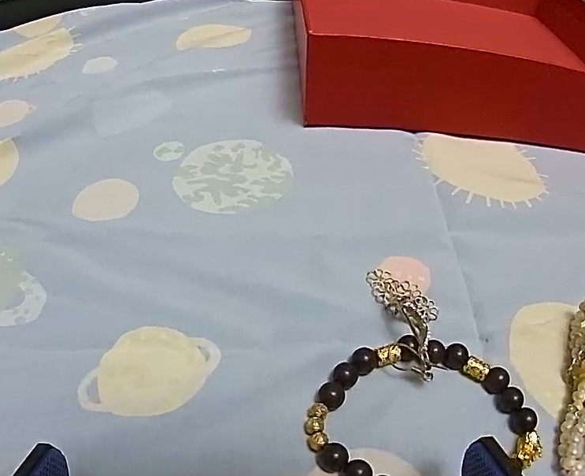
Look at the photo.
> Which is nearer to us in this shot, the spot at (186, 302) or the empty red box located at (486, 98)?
The spot at (186, 302).
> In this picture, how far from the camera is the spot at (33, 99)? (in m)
0.267 metres.
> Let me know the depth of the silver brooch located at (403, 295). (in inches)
6.6 inches.
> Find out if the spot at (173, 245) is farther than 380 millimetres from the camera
No.
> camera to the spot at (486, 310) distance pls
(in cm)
16.3 centimetres.
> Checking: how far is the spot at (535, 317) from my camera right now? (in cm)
16.1 centimetres.
